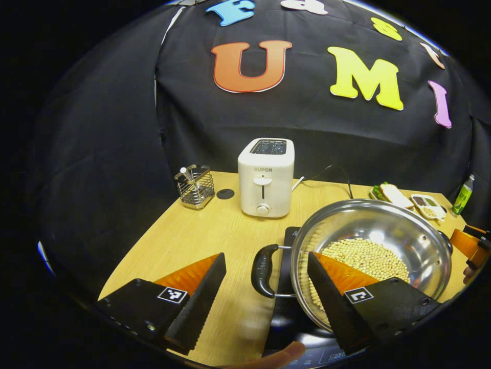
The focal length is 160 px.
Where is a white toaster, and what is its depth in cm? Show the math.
Location: (266, 176)
Opposite edges: (239, 178), (293, 178)
Apparent size = 293 - 239 = 54 px
Physical size ~ 11.0 cm
Depth = focal length * physical size / apparent size = 160 * 11.0 / 54 = 32.6 cm
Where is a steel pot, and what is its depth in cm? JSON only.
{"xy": [405, 231], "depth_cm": 21.8}
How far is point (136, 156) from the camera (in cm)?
47.4
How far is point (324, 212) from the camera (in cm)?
22.8
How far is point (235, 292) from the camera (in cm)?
20.6
